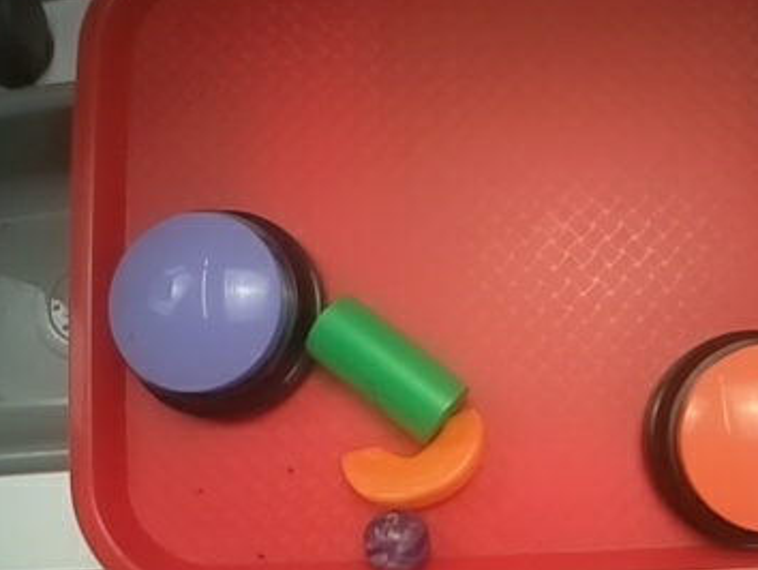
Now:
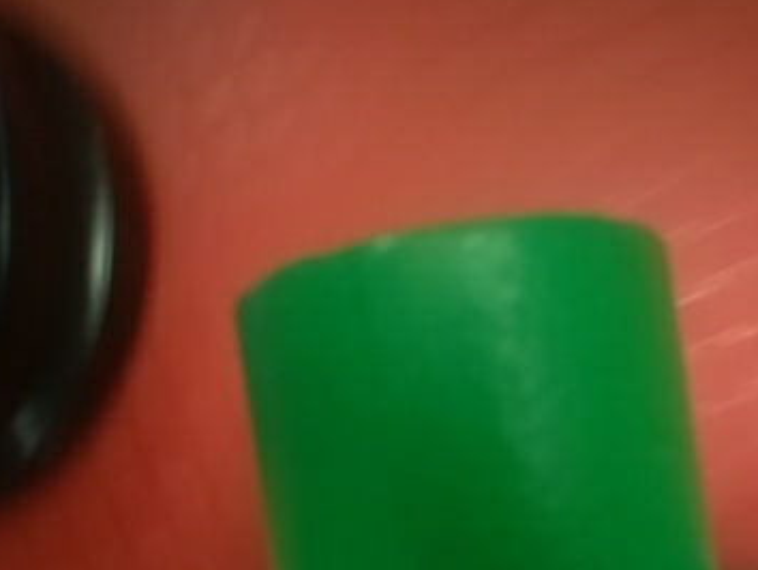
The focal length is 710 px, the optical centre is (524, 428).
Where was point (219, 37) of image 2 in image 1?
[327, 180]
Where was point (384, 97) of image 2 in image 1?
[395, 178]
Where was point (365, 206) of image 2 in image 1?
[404, 217]
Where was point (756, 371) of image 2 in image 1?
[560, 218]
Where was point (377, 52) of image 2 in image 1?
[386, 164]
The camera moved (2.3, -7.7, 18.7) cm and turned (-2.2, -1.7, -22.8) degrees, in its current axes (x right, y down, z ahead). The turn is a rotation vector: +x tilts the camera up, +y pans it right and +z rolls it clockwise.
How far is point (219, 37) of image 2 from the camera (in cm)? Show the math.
Match in image 1: (327, 180)
Lens distortion: too large to triangulate
Depth by eye ≈ 11.0 cm
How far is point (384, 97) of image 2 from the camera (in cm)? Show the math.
Match in image 1: (395, 178)
Lens distortion: small
Corrected for the turn = (395, 178) rotated by (2.2, 1.7, 22.8) degrees = (528, 121)
Disparity in x = 528 − 384 = 144 px
Pixels from centre = 528 − 524 = 4 px
Depth = (focal length × move right − pixels from centre × move ahead) / disparity = (710 × 2.3 − 4 × 18.7) / 144 = (1633 − 74.8) / 144 = 1558.2 / 144 = 10.8 cm
